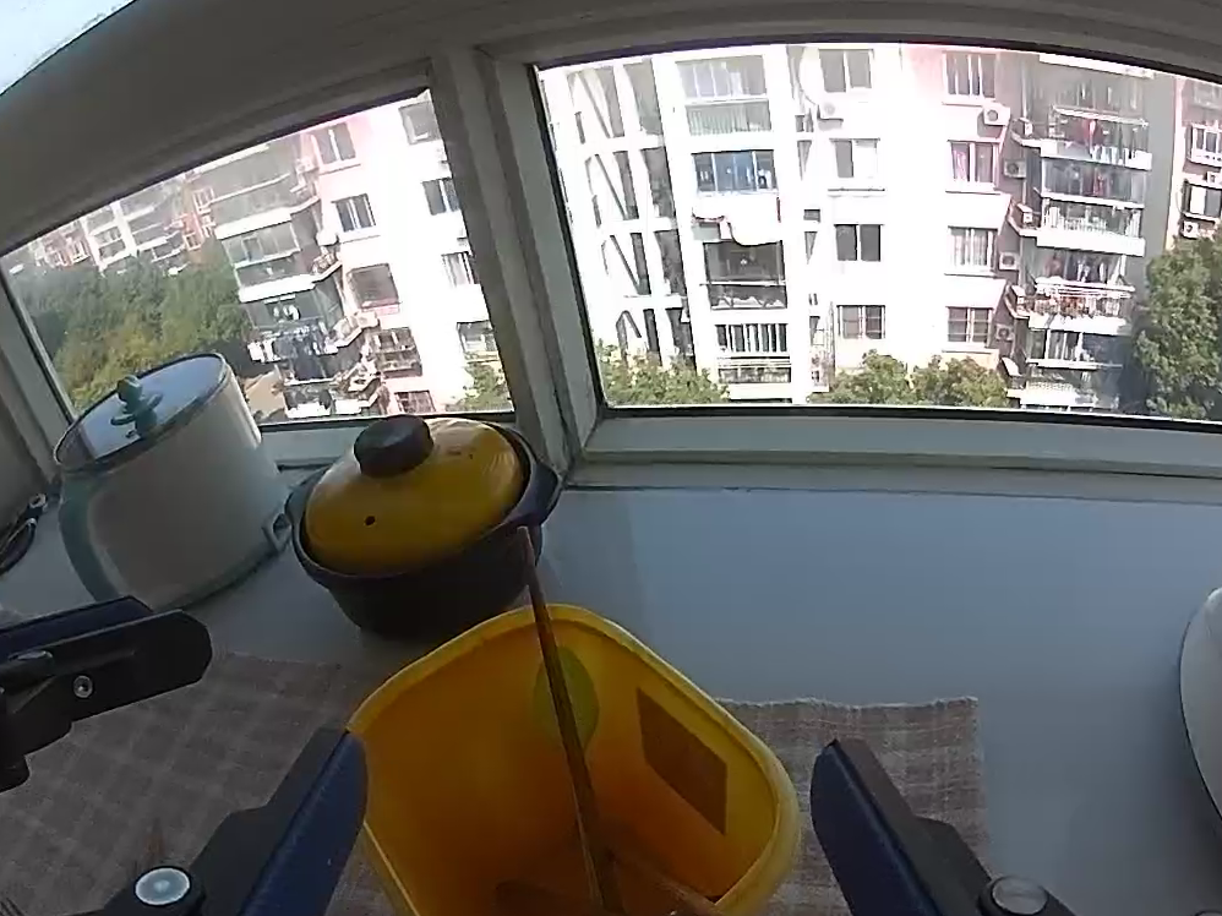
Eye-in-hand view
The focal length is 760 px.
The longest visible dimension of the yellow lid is 141mm.
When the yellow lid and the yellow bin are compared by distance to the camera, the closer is the yellow bin.
